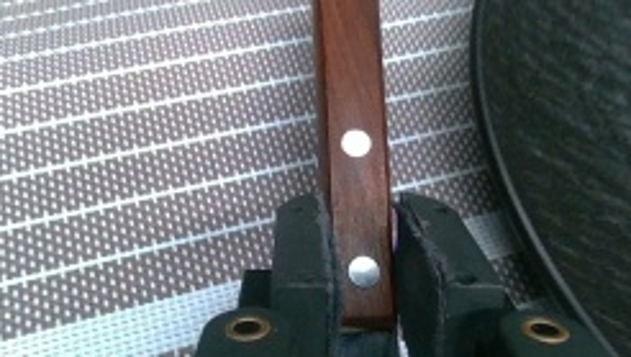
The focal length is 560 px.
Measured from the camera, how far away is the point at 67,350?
0.361 ft

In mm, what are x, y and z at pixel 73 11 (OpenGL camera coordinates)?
(-70, 48, -163)

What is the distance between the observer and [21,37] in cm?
15.3

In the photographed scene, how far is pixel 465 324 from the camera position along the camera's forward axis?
0.074m

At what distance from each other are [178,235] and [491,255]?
71mm

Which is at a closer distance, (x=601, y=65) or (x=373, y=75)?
(x=373, y=75)

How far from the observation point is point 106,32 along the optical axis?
0.155m

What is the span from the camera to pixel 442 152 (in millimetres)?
141

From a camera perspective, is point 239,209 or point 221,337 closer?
point 221,337

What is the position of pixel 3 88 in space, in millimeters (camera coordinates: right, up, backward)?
(-78, 22, -140)

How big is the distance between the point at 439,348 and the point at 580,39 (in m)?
0.105

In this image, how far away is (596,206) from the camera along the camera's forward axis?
0.387 ft

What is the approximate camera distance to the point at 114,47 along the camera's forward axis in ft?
0.494

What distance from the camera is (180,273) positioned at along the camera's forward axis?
12.0 centimetres

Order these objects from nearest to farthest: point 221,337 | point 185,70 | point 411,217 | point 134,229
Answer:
point 221,337 < point 411,217 < point 134,229 < point 185,70

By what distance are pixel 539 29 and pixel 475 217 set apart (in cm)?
5.0

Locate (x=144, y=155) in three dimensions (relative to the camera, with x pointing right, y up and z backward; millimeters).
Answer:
(-41, 5, -133)

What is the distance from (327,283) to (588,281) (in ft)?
0.188

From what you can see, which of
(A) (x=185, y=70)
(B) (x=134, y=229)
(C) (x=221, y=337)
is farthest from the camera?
(A) (x=185, y=70)

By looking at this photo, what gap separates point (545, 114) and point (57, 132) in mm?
115

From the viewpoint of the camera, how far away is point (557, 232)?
0.357 feet

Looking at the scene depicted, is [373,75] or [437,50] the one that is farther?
[437,50]
